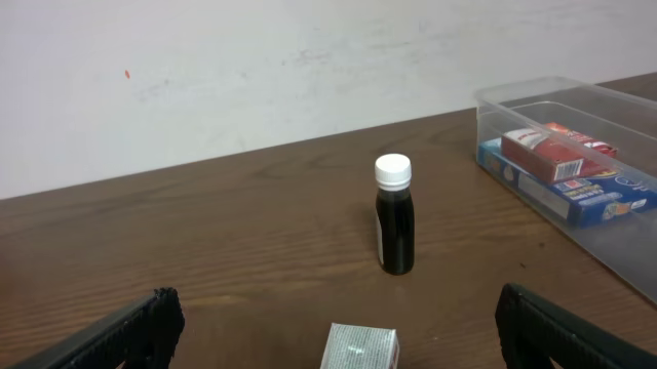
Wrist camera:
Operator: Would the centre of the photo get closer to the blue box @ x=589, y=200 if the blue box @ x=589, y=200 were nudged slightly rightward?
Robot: no
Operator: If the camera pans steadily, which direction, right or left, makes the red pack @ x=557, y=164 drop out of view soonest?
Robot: left
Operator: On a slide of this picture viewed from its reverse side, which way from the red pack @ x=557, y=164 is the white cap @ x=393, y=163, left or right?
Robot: right
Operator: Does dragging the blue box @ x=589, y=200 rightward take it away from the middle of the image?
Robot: yes
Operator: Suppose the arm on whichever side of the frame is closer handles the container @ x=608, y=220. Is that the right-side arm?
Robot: yes
